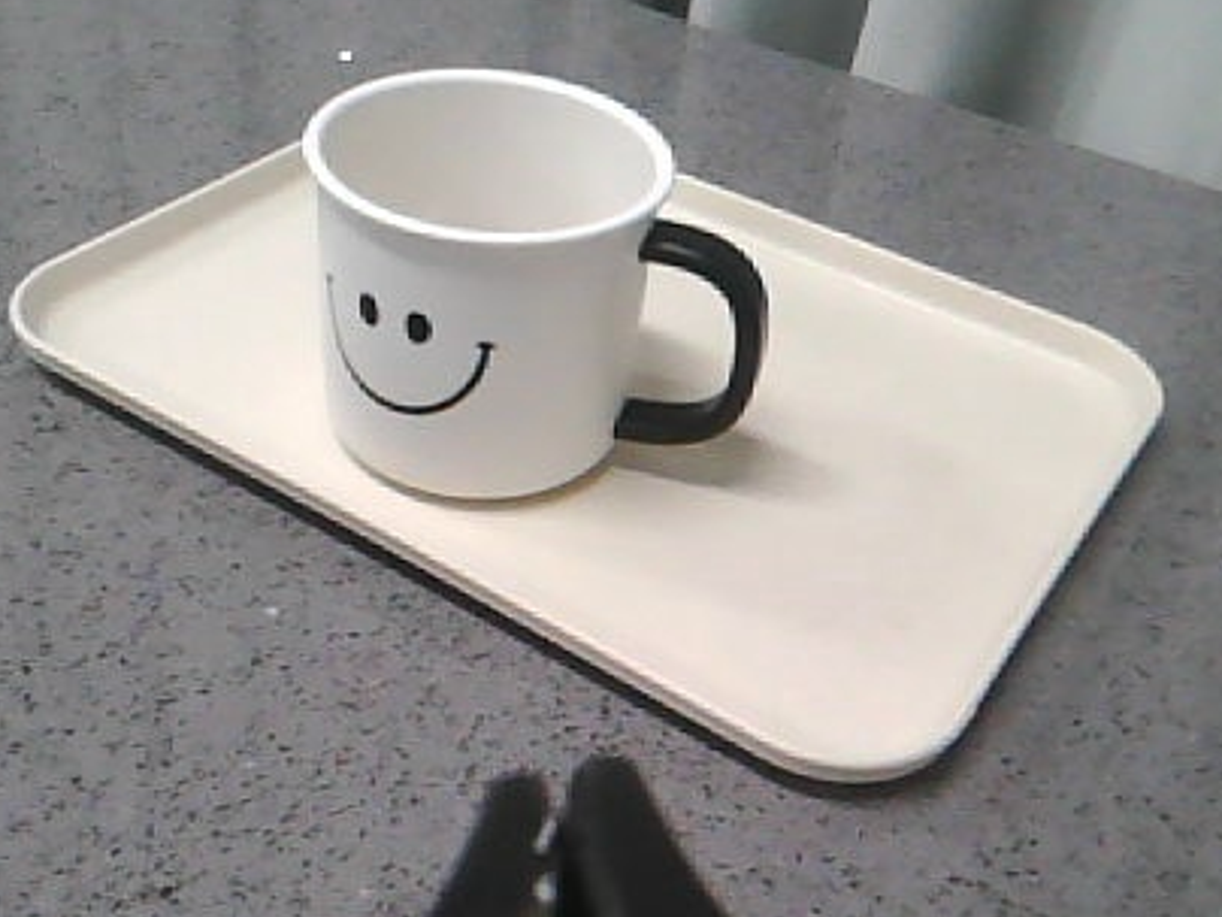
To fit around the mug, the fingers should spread 108 mm.
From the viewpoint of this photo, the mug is 430 mm away.
